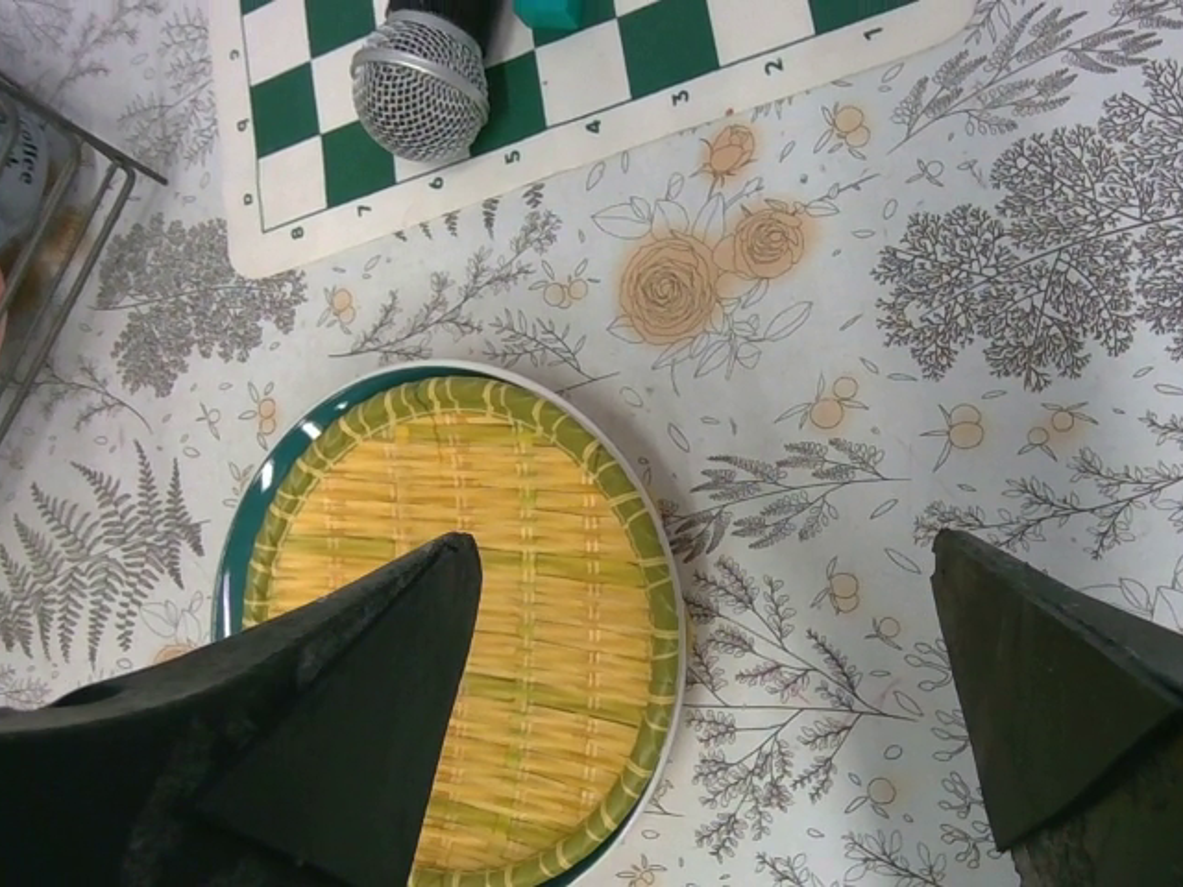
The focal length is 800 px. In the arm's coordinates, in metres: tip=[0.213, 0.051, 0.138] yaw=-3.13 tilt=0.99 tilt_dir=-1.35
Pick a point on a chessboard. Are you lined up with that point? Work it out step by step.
Chessboard: pixel (657, 58)
Where the gripper would land if lowered straight down: (827, 535)
Gap right in the picture ≈ -0.063 m
Gap up in the picture ≈ 0.186 m
Picture right, in the arm's axes = (cos(yaw), sin(yaw)) = (cos(-3.13), sin(-3.13)) = (-1.000, -0.012)
Picture up, in the arm's axes = (-sin(yaw), cos(yaw)) = (0.012, -1.000)
Move = gap right · picture right + gap up · picture up = -0.063 · (-1.000, -0.012) + 0.186 · (0.012, -1.000) = (0.065, -0.185) m
Target = tip + move = (0.213, 0.051) + (0.065, -0.185) = (0.278, -0.134) m
Length of the move = √(0.065² + (-0.185)²) = 0.196 m
Lined up (within 0.02 m)? 0.196 ≥ 0.02, so no
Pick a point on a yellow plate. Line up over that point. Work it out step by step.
Yellow plate: pixel (435, 499)
Where the gripper would land if lowered straight down: (827, 535)
Gap right in the picture ≈ -0.140 m
Gap up in the picture ≈ 0.014 m
Picture right, in the arm's axes = (cos(yaw), sin(yaw)) = (cos(-3.13), sin(-3.13)) = (-1.000, -0.012)
Picture up, in the arm's axes = (-sin(yaw), cos(yaw)) = (0.012, -1.000)
Move = gap right · picture right + gap up · picture up = -0.140 · (-1.000, -0.012) + 0.014 · (0.012, -1.000) = (0.140, -0.012) m
Target = tip + move = (0.213, 0.051) + (0.140, -0.012) = (0.353, 0.039) m
Length of the move = √(0.140² + (-0.012)²) = 0.141 m
Already lined up (within 0.02 m)? 0.141 ≥ 0.02, so no
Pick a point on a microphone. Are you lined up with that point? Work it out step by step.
Microphone: pixel (420, 85)
Where the gripper would land if lowered straight down: (827, 535)
Gap right in the picture ≈ -0.139 m
Gap up in the picture ≈ 0.165 m
Picture right, in the arm's axes = (cos(yaw), sin(yaw)) = (cos(-3.13), sin(-3.13)) = (-1.000, -0.012)
Picture up, in the arm's axes = (-sin(yaw), cos(yaw)) = (0.012, -1.000)
Move = gap right · picture right + gap up · picture up = -0.139 · (-1.000, -0.012) + 0.165 · (0.012, -1.000) = (0.141, -0.163) m
Target = tip + move = (0.213, 0.051) + (0.141, -0.163) = (0.354, -0.112) m
Length of the move = √(0.141² + (-0.163)²) = 0.216 m
Lined up (within 0.02 m)? 0.216 ≥ 0.02, so no
